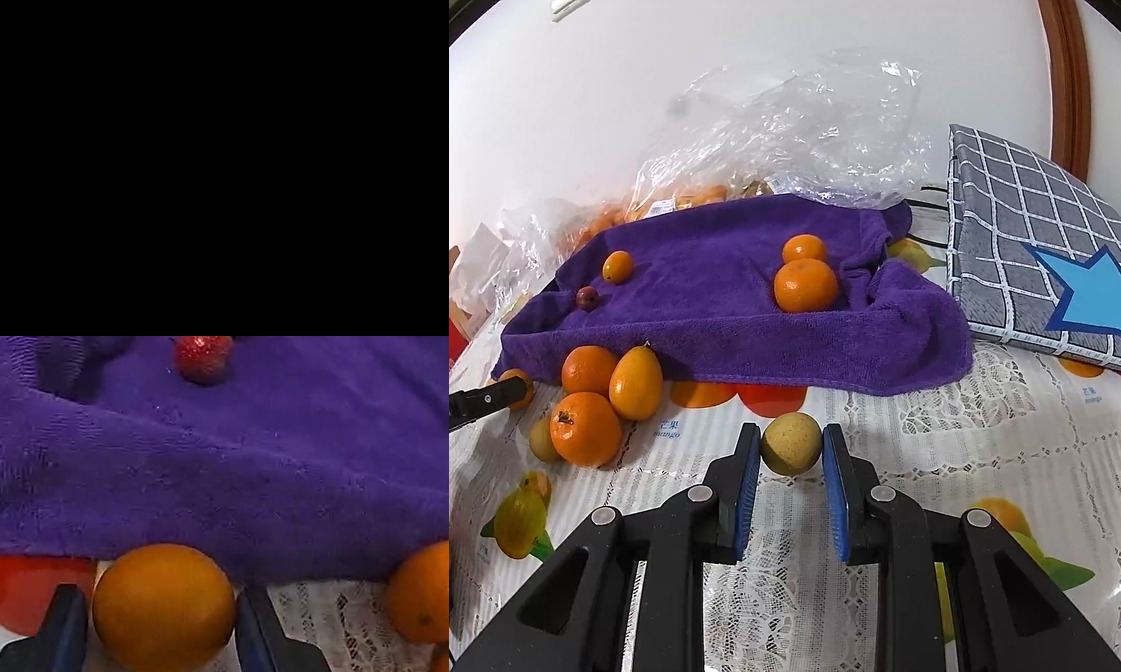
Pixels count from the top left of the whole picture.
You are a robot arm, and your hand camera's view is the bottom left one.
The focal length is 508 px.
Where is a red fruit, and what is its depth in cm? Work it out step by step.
Location: (203, 353)
Endpoints: (175, 343), (227, 362)
Size in pixels = √((227 - 175)² + (362 - 343)²) = 55 px
Actual size ≈ 2.1 cm
Depth = focal length · actual size / size in pixels = 508 · 2.1 / 55 = 19.4 cm
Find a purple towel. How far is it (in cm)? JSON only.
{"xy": [300, 426], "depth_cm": 20.4}
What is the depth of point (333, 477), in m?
0.139
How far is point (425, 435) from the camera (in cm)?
23.9
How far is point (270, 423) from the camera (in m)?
0.199
